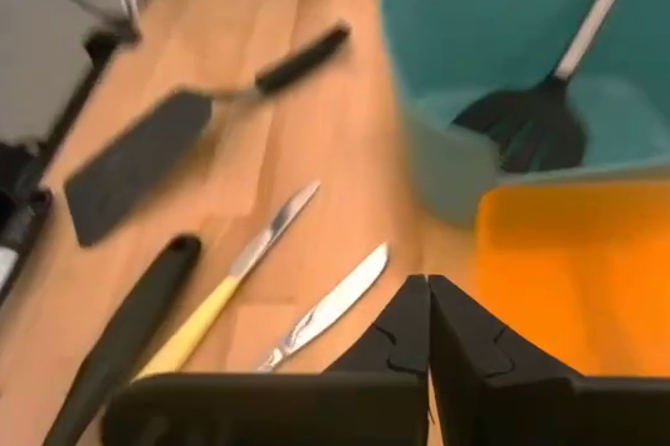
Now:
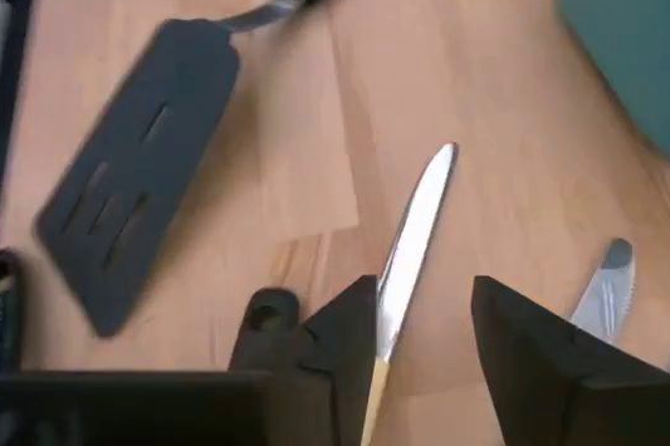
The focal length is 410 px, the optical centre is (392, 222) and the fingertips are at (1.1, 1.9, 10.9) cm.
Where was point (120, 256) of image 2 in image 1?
[108, 206]
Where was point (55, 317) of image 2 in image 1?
[59, 231]
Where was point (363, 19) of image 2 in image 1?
[296, 109]
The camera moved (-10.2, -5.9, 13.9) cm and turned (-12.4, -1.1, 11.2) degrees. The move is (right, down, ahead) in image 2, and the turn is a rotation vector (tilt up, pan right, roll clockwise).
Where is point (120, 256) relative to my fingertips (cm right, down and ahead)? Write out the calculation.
Same point in image 1: (108, 206)
Lens distortion: small
Corrected for the turn = (108, 206) rotated by (12.4, 1.1, -11.2) degrees = (108, 172)
Shift in y = 172 − 256 = -84 px
Pixels from centre = 172 − 222 = -50 px
Depth = (focal length × move down − pixels from centre × move ahead) ÷ shift = (410 × (-5.9) − (-50) × 13.9) ÷ (-84) = (-2419 − (-695)) ÷ (-84) = -1724 ÷ (-84) = 20.5 cm
Right of the camera ≈ -13.8 cm
Down from the camera ≈ 1.8 cm
From the fingertips = (right, down, depth) − fingertips = (-13.8, 1.8, 20.5) − (1.1, 1.9, 10.9) = (-14.9, -0.1, 9.6) cm
Between the fingers? no
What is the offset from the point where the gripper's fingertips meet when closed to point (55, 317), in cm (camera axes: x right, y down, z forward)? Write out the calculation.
Same point in image 1: (59, 231)
Lens distortion: small
Corrected for the turn = (59, 231) rotated by (12.4, 1.1, -11.2) degrees = (71, 206)
Shift in y = 206 − 317 = -111 px
Pixels from centre = 206 − 222 = -16 px
Depth = (focal length × move down − pixels from centre × move ahead) ÷ shift = (410 × (-5.9) − (-16) × 13.9) ÷ (-111) = (-2419 − (-222.4)) ÷ (-111) = -2196.6 ÷ (-111) = 19.8 cm
Right of the camera ≈ -16.5 cm
Down from the camera ≈ 4.7 cm
From the fingertips = (right, down, depth) − fingertips = (-16.5, 4.7, 19.8) − (1.1, 1.9, 10.9) = (-17.6, 2.8, 8.9) cm
Between the fingers? no
